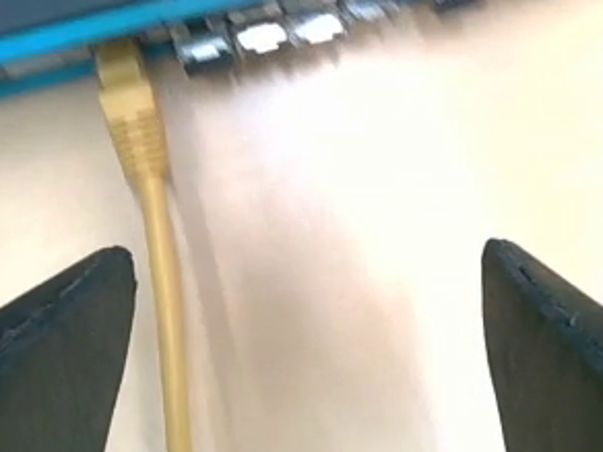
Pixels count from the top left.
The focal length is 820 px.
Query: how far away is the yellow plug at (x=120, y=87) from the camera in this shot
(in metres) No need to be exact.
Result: 0.19
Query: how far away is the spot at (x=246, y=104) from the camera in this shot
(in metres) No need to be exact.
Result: 0.22
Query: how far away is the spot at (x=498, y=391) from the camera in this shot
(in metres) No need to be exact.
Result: 0.14
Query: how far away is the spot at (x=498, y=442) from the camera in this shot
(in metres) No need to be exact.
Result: 0.22
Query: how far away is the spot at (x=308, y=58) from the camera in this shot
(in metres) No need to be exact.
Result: 0.22
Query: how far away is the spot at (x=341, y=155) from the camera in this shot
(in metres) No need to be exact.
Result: 0.22
